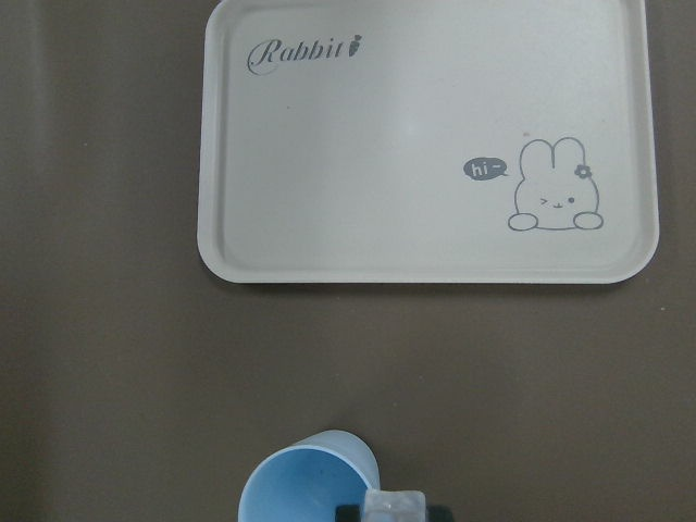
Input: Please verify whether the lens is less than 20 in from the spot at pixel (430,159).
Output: yes
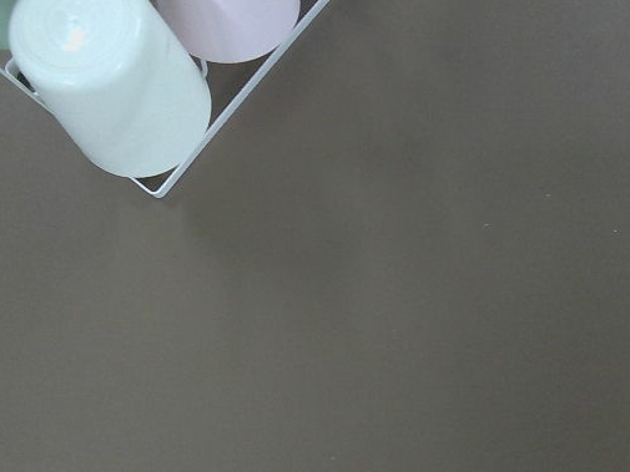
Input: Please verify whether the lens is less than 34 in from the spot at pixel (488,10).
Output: yes
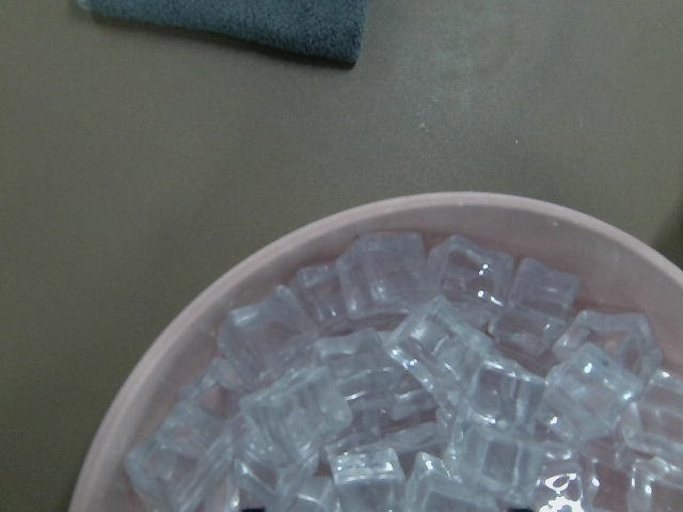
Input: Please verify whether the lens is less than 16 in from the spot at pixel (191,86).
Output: yes
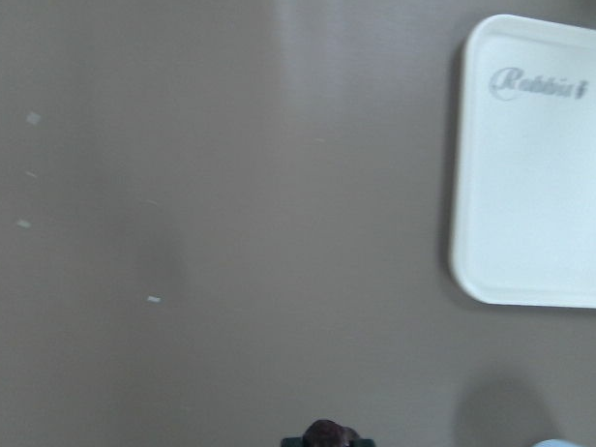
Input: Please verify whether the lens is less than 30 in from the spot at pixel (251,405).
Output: yes
